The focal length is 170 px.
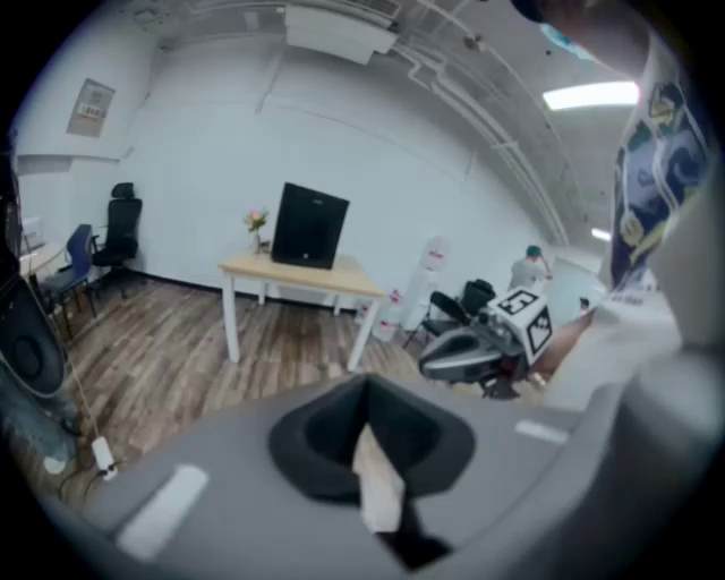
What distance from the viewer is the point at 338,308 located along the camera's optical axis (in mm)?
2159

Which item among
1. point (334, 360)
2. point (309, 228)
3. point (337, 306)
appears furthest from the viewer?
point (337, 306)

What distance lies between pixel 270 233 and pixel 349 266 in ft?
3.030

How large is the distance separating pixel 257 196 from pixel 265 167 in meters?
0.300

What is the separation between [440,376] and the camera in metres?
0.200

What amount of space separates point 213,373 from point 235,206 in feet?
4.866

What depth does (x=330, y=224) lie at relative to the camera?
1.043 m

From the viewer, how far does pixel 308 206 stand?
92.0 cm

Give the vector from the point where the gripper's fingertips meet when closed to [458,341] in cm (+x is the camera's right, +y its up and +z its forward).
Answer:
(13.9, -2.7, 13.1)

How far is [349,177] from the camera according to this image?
1.622 metres

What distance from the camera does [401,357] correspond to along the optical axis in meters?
1.764

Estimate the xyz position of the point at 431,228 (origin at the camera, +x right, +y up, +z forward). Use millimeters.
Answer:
(927, 861, 2193)

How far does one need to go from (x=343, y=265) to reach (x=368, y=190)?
1.010m

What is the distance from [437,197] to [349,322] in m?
2.053

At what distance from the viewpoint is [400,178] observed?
1.810 metres

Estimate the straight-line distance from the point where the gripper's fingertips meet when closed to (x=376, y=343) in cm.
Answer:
184.7

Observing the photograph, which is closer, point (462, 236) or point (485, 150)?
point (485, 150)

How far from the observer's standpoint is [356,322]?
2139mm

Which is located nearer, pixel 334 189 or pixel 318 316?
pixel 334 189

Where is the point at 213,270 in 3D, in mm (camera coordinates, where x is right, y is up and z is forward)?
(-1598, 215, 1463)

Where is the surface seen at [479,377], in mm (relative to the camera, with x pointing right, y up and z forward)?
(165, -125, 200)

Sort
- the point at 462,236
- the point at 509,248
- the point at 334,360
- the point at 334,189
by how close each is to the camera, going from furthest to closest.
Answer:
the point at 509,248, the point at 462,236, the point at 334,189, the point at 334,360

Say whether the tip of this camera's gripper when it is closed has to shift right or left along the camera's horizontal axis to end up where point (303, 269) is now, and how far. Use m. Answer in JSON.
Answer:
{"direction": "left", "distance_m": 0.390}

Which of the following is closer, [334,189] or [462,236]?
[334,189]

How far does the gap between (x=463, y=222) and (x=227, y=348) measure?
130.80 inches

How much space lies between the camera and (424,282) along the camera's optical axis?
213.2cm

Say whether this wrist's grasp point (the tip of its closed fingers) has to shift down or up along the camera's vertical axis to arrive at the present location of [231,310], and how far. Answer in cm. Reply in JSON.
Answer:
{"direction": "down", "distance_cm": 7.2}
